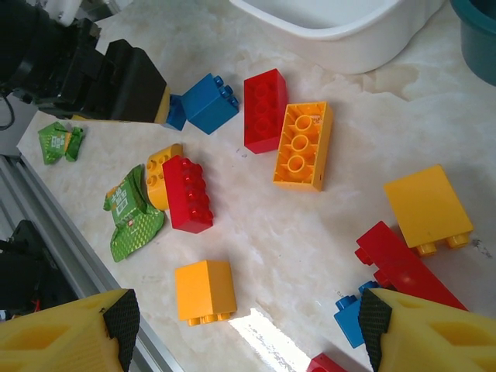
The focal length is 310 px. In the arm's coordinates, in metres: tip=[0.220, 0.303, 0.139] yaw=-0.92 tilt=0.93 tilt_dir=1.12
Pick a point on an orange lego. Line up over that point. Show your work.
Orange lego: pixel (205, 291)
Where the gripper would land: (338, 301)
Offset right in the image ≈ -0.092 m
Offset up in the image ≈ 0.007 m
Image right, in the arm's axes = (cos(yaw), sin(yaw)) = (cos(-0.92), sin(-0.92)) = (0.606, -0.796)
Image up, in the arm's axes = (-sin(yaw), cos(yaw)) = (0.796, 0.606)
Move = offset right · image right + offset up · image up = -0.092 · (0.606, -0.796) + 0.007 · (0.796, 0.606) = (-0.050, 0.077) m
Goal = tip + move = (0.220, 0.303) + (-0.050, 0.077) = (0.170, 0.380) m
Length of the move = √((-0.050)² + 0.077²) = 0.092 m
Lined up before moving (within 0.02 m)? 0.092 ≥ 0.02, so no
